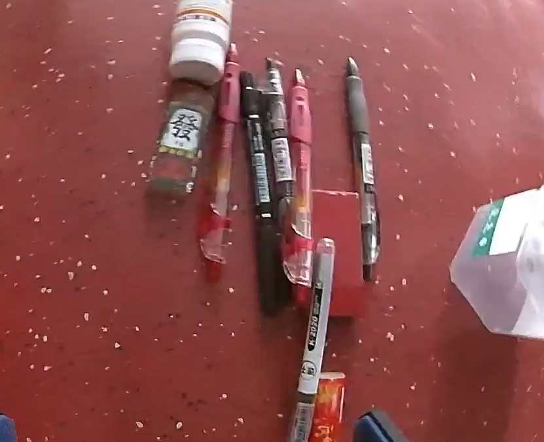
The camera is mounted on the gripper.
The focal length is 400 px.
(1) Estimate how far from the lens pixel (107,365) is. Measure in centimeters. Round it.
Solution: approx. 18 cm
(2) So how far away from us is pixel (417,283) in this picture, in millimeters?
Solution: approx. 239 mm
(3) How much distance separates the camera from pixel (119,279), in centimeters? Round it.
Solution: approx. 19 cm
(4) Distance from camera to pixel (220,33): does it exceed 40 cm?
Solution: no
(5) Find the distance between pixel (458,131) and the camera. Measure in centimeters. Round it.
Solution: approx. 27 cm
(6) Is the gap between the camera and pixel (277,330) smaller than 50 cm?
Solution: yes
